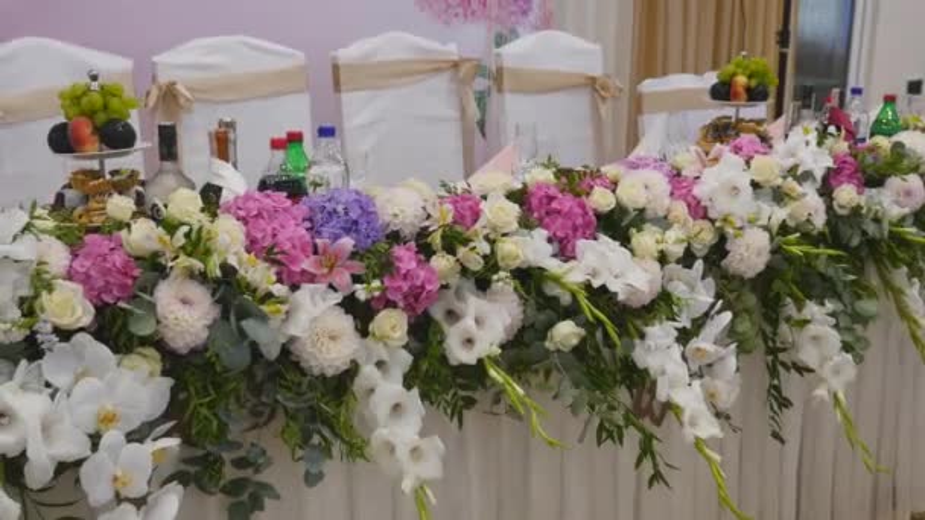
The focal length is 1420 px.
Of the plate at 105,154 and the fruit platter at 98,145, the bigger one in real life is the fruit platter.
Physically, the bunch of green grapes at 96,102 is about 0.18 meters in length.
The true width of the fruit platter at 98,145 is 0.23 meters.
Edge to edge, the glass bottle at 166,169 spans 0.09 meters.
